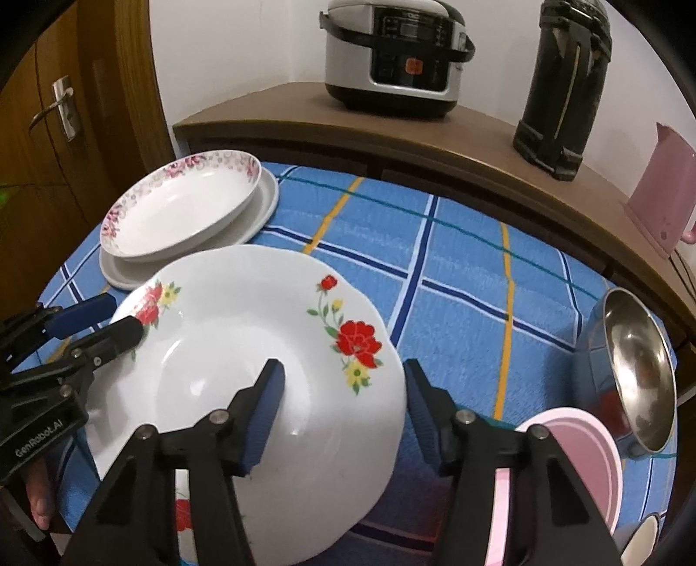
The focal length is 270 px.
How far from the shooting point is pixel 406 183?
0.936ft

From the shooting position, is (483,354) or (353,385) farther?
(483,354)

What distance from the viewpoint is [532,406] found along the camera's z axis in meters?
0.127

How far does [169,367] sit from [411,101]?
38.1 centimetres

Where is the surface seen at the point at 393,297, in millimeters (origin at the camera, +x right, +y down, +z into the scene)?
(35, 0, 173)

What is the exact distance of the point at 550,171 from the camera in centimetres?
24.2

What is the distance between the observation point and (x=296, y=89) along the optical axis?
0.457 meters

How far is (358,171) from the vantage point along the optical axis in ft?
0.988

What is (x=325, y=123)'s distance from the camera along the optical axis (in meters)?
0.268

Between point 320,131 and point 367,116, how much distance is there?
3.00 inches

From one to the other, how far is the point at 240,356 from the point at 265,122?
0.304m

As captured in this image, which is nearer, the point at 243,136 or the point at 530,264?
the point at 530,264

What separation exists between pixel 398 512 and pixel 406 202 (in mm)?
245

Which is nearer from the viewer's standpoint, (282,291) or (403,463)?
(403,463)

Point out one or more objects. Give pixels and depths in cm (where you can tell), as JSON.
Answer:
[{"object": "tablecloth", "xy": [457, 283], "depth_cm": 18.1}, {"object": "pink bowl", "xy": [579, 462]}, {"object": "plain white plate", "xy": [261, 213], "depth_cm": 21.9}, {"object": "steel bowl", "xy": [631, 370]}, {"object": "pink-flowered deep plate", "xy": [183, 205], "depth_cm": 24.0}]

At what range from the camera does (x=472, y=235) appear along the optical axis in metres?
0.215

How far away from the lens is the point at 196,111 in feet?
1.187

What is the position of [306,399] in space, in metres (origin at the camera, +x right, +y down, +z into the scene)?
(-0.017, 0.052, 0.128)
